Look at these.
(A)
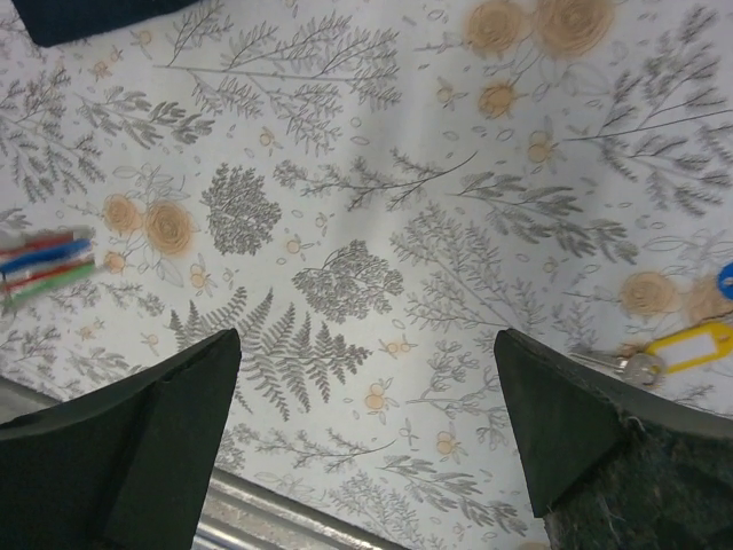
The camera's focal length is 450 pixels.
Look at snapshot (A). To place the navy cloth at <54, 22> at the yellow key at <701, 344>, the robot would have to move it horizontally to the right in the image.
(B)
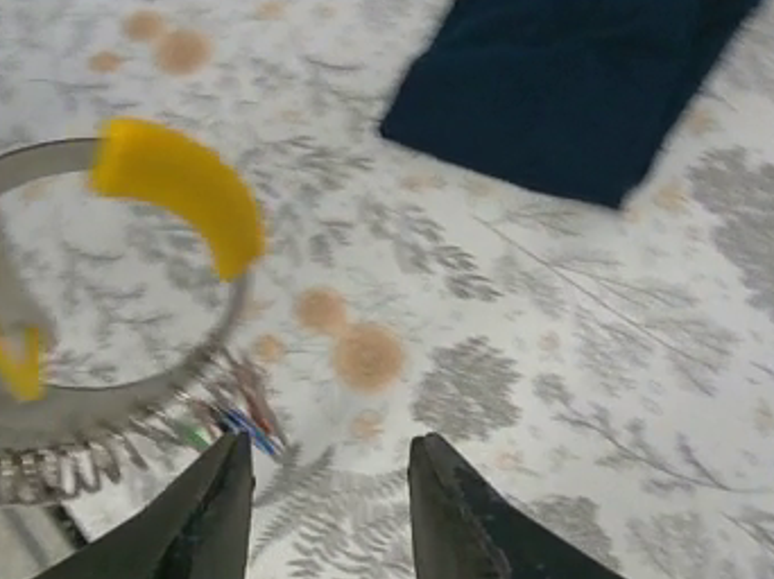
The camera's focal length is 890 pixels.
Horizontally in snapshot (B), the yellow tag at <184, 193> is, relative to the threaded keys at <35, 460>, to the right.
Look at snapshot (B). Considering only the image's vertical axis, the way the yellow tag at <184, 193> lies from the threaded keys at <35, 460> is up.
